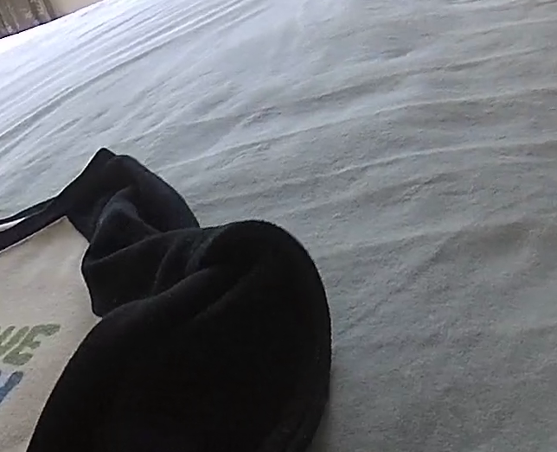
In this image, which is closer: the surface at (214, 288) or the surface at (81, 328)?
The surface at (214, 288).
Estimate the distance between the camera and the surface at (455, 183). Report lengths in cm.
26.8 centimetres.
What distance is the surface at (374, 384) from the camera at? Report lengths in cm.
18.5 centimetres.
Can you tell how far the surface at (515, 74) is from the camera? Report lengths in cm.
34.4 centimetres.
